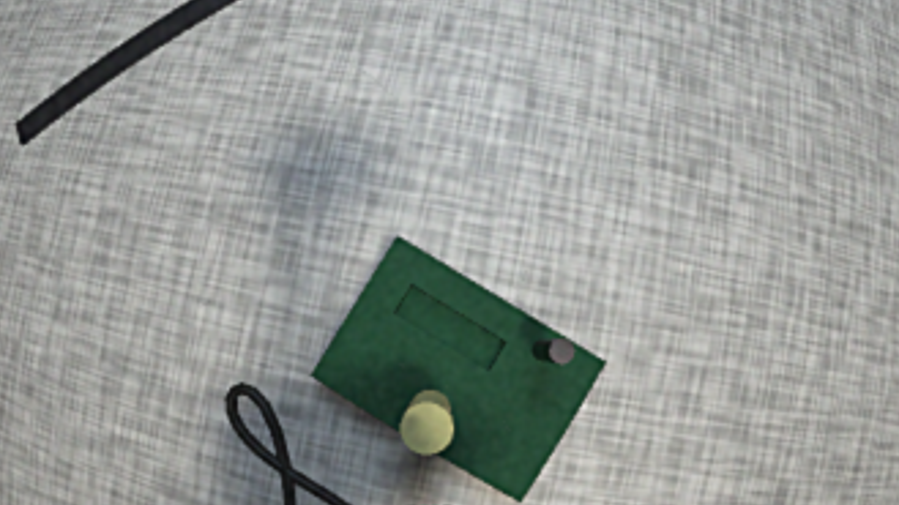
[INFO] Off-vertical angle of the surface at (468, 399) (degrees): 90
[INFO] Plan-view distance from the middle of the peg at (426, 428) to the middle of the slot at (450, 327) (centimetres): 4
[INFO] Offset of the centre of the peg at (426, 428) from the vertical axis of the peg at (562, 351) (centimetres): 6
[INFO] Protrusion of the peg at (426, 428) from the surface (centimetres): 6
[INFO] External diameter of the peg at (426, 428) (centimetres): 2
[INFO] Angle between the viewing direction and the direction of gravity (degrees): 9
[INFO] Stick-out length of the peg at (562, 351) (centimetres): 5
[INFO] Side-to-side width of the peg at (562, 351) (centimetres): 1
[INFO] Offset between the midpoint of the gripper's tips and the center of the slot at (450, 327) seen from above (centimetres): 5
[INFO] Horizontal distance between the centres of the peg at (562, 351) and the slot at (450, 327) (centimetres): 4
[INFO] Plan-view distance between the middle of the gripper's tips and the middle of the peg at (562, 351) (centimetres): 6
